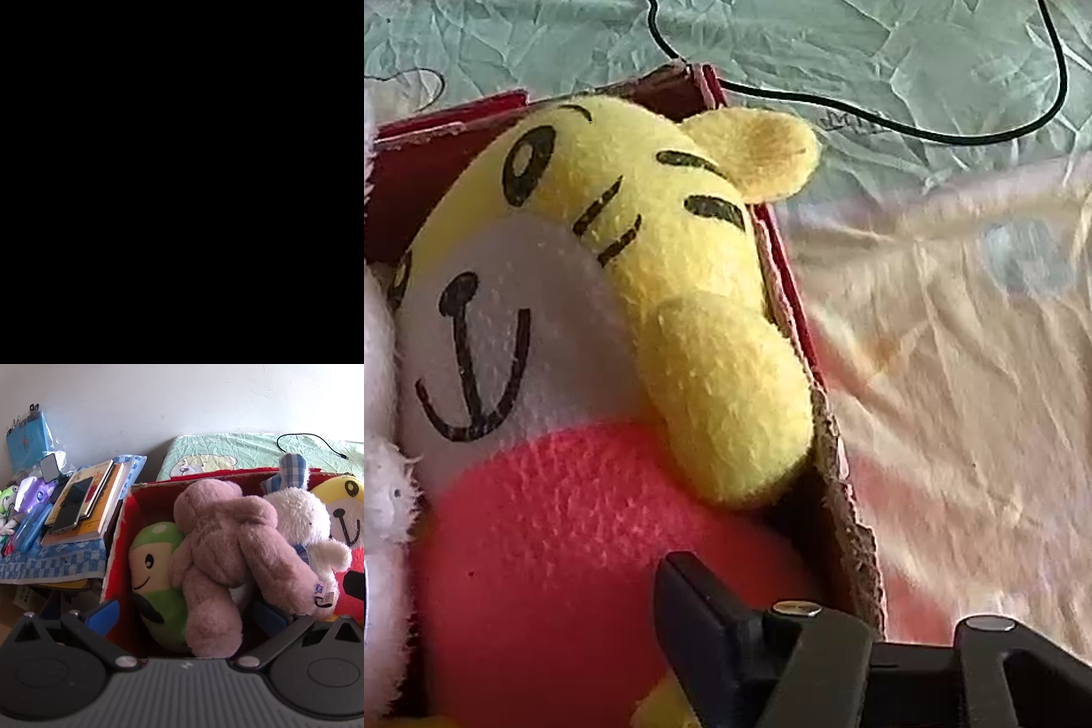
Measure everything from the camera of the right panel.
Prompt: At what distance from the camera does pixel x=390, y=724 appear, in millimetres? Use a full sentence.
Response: Seen from the camera, pixel x=390, y=724 lies at a depth of 164 millimetres.

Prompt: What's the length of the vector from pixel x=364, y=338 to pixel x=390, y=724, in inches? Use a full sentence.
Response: Between pixel x=364, y=338 and pixel x=390, y=724, the distance is 3.3 inches.

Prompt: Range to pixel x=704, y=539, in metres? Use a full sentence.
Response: The camera sees pixel x=704, y=539 at a depth of 0.166 metres.

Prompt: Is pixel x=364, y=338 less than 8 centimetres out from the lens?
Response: No

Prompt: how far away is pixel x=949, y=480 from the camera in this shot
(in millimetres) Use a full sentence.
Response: The z-distance from the camera to pixel x=949, y=480 is 297 millimetres.

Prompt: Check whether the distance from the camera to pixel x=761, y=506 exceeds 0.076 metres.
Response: Yes

